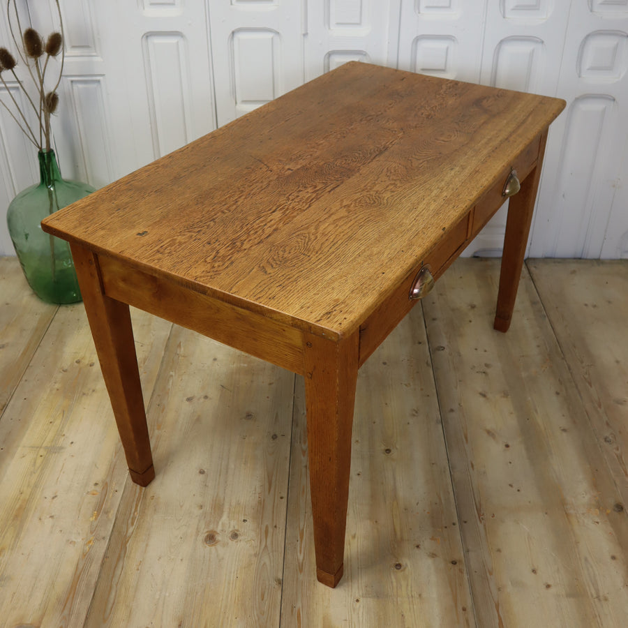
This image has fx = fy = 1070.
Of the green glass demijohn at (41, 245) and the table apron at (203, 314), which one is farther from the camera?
the green glass demijohn
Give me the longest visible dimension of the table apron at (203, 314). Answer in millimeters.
510 mm
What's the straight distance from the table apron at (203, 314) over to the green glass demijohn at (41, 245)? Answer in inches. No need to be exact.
58 in
